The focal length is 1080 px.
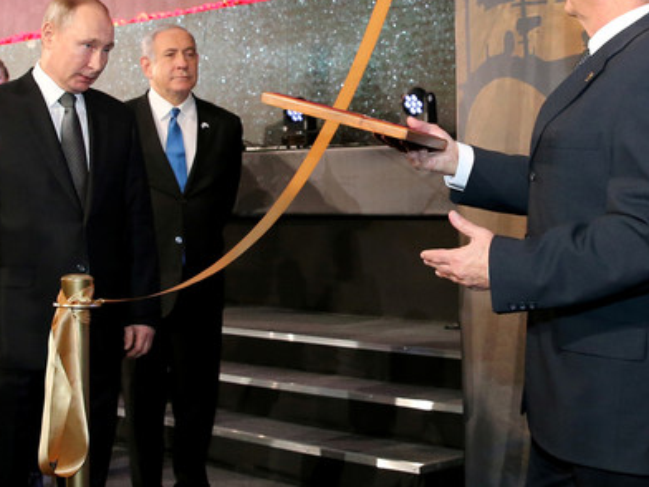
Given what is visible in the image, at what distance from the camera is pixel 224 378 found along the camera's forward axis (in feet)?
17.4

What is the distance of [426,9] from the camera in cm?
584

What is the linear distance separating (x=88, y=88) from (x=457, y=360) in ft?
7.23

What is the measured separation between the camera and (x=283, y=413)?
201 inches

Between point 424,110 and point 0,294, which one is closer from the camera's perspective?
point 0,294

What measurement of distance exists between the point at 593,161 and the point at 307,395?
3343mm

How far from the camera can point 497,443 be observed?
3168mm

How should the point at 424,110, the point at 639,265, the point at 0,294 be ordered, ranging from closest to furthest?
the point at 639,265 < the point at 0,294 < the point at 424,110

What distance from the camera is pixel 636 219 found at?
157cm

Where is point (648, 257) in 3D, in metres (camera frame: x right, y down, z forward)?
(0.48, 0.02, 1.56)

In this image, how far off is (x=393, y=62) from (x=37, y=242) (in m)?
3.61

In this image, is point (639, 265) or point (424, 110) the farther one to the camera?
point (424, 110)

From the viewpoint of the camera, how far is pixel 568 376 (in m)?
1.72

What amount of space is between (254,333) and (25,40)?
13.7 feet

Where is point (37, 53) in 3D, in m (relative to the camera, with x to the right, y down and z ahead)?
(-2.15, -1.43, 8.27)

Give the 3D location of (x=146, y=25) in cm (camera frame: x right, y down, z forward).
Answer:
(-123, -151, 758)

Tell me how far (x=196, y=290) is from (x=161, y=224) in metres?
0.27

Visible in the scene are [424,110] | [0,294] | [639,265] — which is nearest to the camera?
[639,265]

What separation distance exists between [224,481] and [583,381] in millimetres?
3292

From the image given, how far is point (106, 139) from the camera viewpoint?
2.87 meters

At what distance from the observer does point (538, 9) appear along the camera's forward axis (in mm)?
3016

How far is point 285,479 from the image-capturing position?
4717mm
